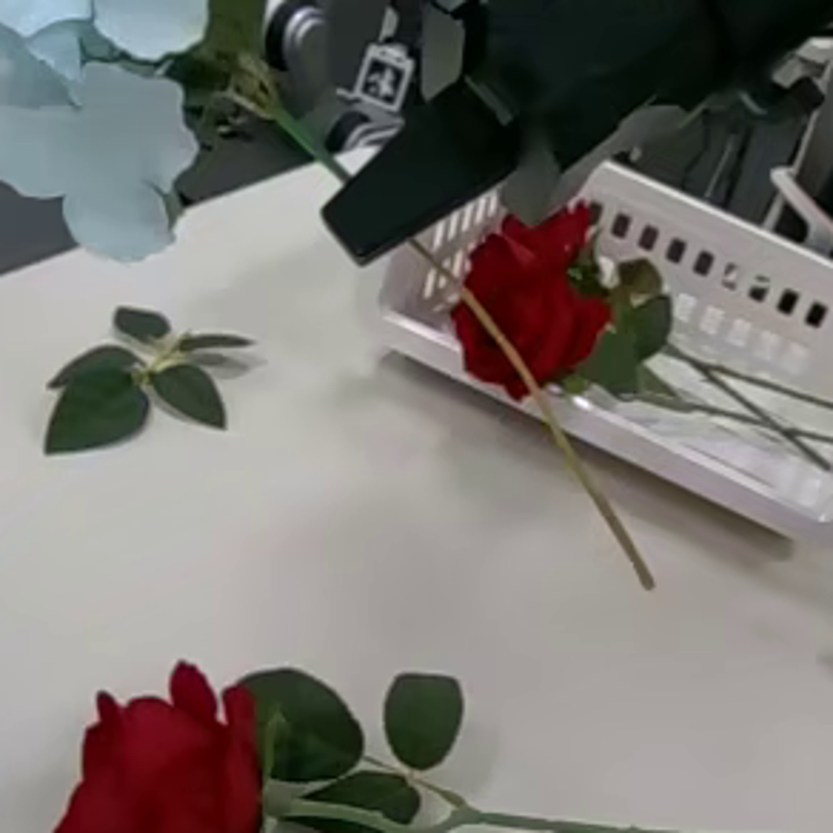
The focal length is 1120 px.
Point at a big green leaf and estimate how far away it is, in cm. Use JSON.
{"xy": [423, 720], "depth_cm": 45.5}
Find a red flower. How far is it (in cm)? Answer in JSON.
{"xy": [172, 808], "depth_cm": 36.8}
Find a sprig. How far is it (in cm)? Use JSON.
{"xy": [104, 392], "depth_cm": 62.2}
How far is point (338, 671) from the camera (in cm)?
51.7
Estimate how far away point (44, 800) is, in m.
0.415
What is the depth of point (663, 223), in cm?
91.7
